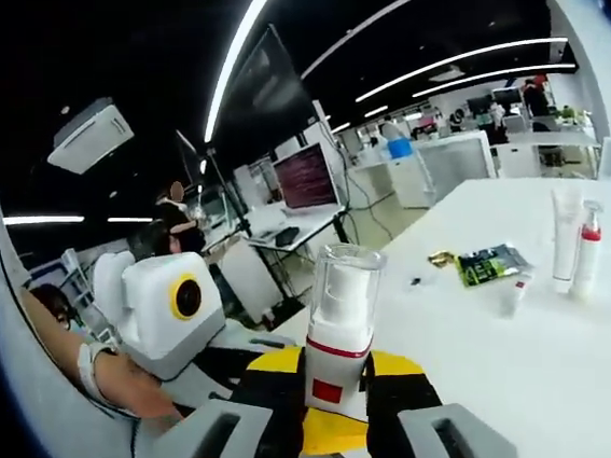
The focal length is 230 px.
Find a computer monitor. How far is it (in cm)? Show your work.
Pixel: (303, 172)
Endpoints: (296, 153), (313, 205)
Span in the image = √((313 - 296)² + (205 - 153)²) = 55 px
Real span ≈ 20.6 cm
Distance from the camera = focal length · real span / span in the image = 230 · 20.6 / 55 = 86.1 cm
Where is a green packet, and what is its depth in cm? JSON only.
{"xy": [483, 266], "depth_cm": 41.1}
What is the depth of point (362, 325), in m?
0.091
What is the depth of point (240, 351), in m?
0.136
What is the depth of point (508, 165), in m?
1.615
